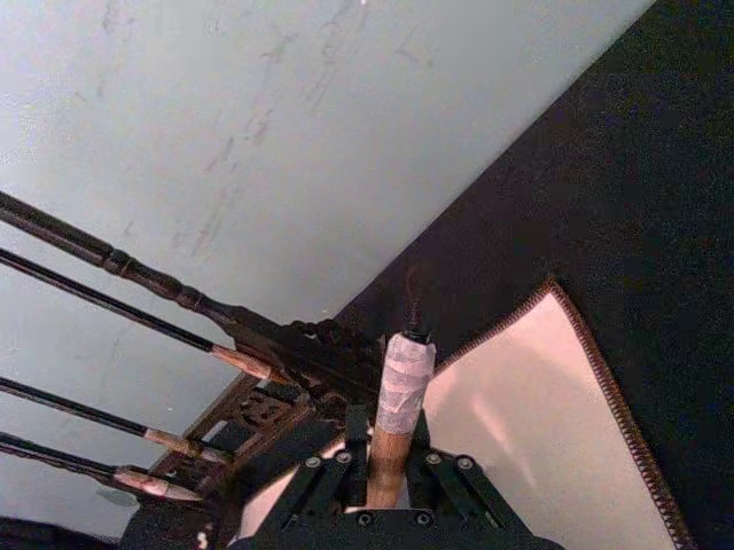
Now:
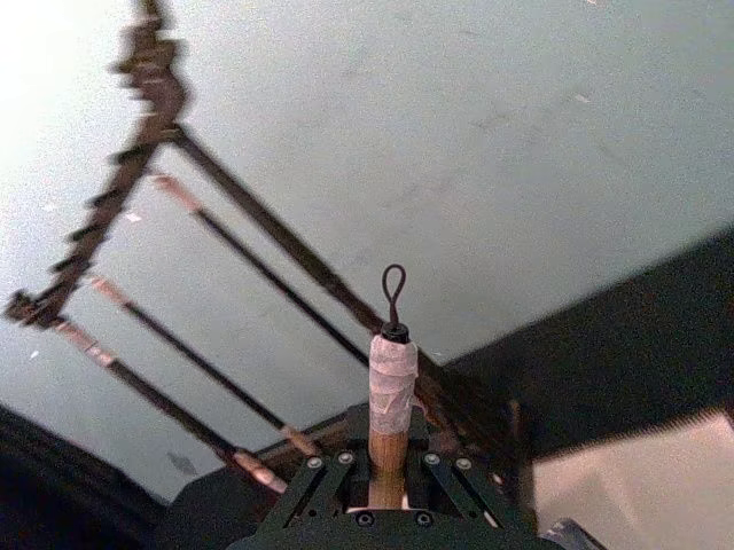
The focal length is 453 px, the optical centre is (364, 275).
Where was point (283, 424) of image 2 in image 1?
[145, 429]
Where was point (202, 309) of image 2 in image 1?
[63, 332]
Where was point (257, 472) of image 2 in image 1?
[146, 486]
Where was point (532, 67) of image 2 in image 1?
out of view
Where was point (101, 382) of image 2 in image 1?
out of view
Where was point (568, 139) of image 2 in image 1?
[364, 49]
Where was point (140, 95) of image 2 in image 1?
out of view
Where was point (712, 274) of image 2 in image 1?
[536, 158]
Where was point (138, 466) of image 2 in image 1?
[72, 515]
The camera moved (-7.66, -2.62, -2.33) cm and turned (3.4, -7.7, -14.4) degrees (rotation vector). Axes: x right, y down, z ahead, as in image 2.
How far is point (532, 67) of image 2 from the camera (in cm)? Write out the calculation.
Match in image 1: out of view, so can't triangulate
Estimated depth ≈ 32.2 cm
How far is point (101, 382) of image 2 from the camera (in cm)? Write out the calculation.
Match in image 1: out of view, so can't triangulate
Estimated depth ≈ 75.6 cm
